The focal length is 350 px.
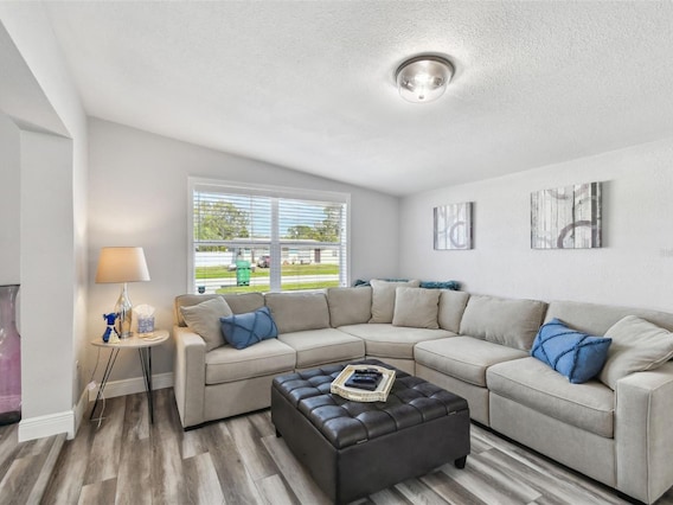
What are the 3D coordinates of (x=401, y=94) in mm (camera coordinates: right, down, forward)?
(382, -945, 2085)

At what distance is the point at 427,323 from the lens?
3655 mm

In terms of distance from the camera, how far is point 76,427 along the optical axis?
7.81ft

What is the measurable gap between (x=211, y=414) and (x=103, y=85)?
8.35 ft

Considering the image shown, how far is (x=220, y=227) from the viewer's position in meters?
3.66

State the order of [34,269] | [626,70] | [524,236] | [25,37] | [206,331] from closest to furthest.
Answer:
[25,37] < [626,70] < [34,269] < [206,331] < [524,236]

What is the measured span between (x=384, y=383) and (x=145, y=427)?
1827 millimetres

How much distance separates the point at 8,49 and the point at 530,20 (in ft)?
7.19

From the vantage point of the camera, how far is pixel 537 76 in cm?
196

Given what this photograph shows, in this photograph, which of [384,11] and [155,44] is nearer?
[384,11]

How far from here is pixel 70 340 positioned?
2276 mm

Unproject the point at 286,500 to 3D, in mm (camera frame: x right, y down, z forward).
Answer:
(-265, 1293, 1791)

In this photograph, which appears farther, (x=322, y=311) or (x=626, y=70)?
(x=322, y=311)

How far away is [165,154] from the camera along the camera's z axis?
3.34 meters

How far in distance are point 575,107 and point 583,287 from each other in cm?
148

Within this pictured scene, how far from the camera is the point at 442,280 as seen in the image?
4.17m

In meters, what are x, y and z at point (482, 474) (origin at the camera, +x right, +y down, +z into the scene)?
(0.85, 1.29, 2.05)

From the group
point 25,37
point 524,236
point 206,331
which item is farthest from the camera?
point 524,236

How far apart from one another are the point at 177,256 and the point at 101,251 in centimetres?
67

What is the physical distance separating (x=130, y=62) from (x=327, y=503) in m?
2.80

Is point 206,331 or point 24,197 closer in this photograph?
point 24,197

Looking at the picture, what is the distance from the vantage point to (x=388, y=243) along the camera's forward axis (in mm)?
4741

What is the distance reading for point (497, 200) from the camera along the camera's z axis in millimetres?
3582
